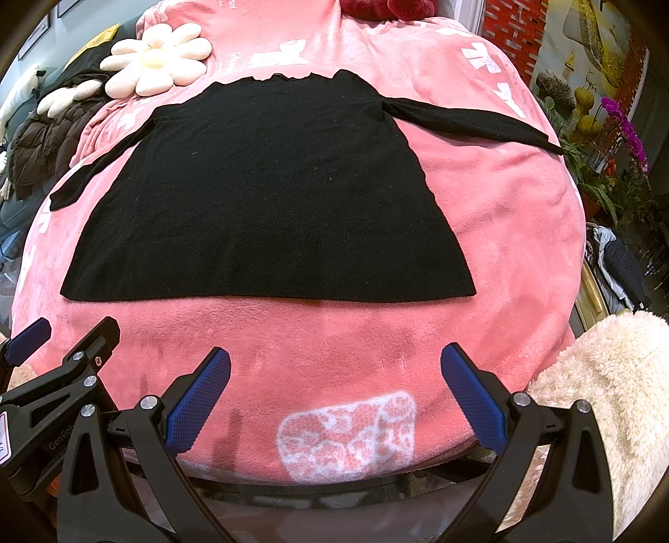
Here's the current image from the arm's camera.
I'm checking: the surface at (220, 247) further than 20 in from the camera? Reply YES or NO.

NO

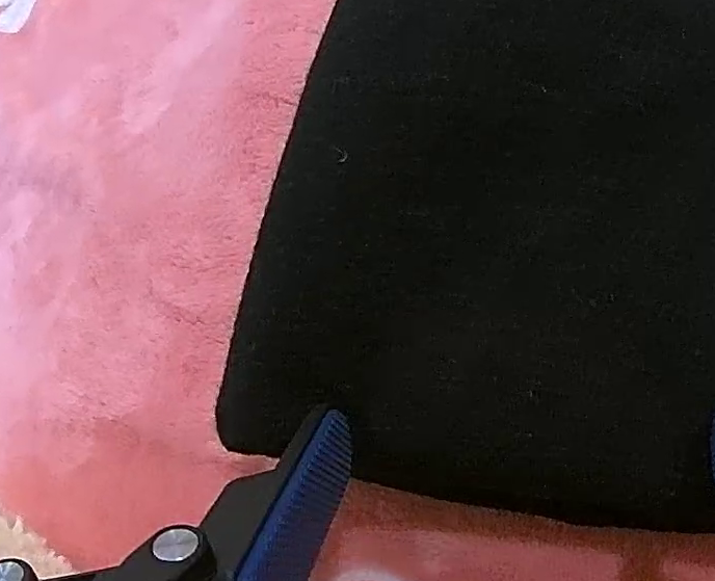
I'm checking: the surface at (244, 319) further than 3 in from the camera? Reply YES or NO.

YES

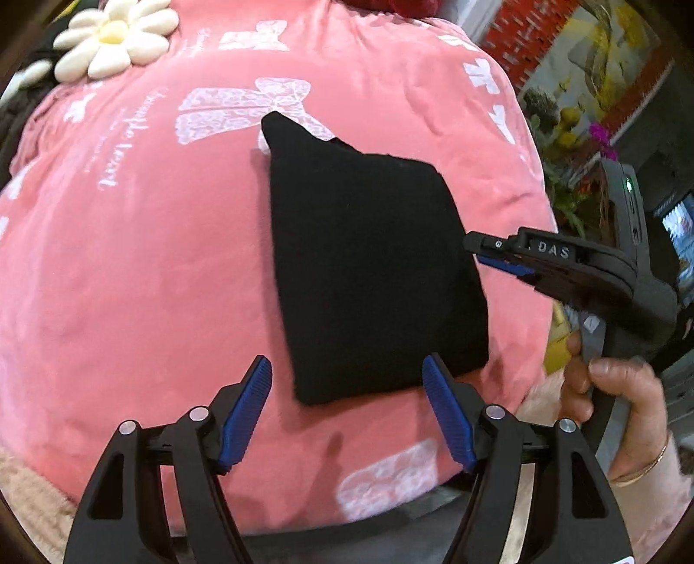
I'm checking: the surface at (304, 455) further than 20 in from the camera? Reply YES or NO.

NO

